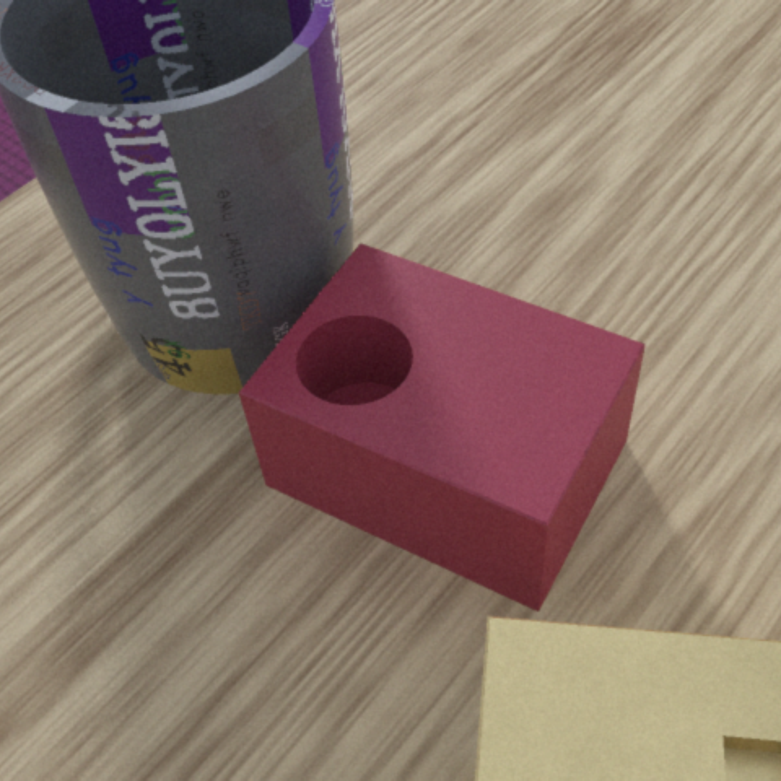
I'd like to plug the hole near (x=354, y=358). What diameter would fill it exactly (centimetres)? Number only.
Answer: 2.7
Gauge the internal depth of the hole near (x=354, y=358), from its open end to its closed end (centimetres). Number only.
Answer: 2.6
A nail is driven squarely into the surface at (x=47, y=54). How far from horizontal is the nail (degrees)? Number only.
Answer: 1
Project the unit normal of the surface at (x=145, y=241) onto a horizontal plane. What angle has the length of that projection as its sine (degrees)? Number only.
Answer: 89
